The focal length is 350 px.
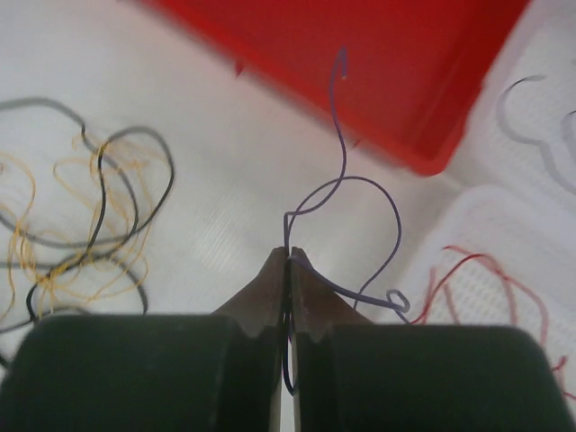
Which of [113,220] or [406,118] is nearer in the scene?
[113,220]

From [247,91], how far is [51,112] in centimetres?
21.2

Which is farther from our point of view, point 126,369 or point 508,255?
point 508,255

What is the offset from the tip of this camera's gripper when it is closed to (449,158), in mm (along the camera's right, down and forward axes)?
(158, -71, 193)

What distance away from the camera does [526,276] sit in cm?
39.2

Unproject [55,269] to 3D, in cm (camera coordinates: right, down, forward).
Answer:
(-24.7, 6.0, 36.1)

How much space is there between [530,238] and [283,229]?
0.281 m

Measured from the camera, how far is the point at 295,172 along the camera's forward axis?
1.330 ft

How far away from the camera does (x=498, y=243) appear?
15.29 inches

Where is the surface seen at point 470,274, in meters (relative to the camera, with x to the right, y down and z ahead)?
(0.211, 0.072, 0.406)

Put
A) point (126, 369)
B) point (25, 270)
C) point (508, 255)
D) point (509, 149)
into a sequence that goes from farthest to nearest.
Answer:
point (509, 149)
point (508, 255)
point (25, 270)
point (126, 369)

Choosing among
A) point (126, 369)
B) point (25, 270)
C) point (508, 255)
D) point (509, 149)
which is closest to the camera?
point (126, 369)

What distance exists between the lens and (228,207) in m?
0.391

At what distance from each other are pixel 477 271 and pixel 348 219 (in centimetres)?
16.4

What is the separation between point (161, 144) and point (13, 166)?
0.153 metres

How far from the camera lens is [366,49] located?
0.426m

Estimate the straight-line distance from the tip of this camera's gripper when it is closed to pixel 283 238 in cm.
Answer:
24.4

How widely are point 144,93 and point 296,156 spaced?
184mm

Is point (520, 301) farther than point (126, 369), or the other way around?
point (520, 301)

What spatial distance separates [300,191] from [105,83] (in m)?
0.246

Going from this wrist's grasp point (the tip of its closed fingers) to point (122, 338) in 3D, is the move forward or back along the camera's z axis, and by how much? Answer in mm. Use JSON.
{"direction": "back", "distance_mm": 117}

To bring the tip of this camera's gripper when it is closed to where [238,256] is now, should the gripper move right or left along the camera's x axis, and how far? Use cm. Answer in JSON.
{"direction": "left", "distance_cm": 5.6}

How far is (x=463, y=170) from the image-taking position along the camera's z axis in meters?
0.422

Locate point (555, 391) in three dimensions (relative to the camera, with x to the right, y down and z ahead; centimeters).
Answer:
(2.3, 1.5, 2.9)

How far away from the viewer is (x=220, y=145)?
0.396 m

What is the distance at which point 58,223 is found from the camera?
365mm

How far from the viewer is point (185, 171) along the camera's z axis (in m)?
0.389
